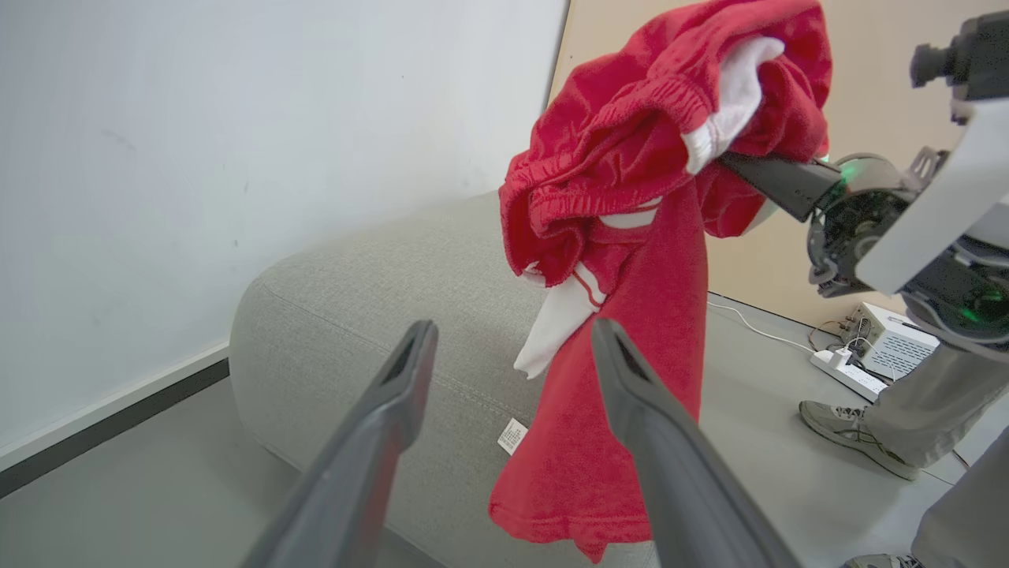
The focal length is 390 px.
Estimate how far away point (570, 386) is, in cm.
24.9
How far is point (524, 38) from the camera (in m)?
1.181
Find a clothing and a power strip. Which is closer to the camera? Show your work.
Clothing: pixel (630, 158), depth: about 19.9 cm
Power strip: pixel (847, 371), depth: about 121.2 cm
Comparison: 19.9 < 121.2
Closer: clothing
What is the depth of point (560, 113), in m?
0.230
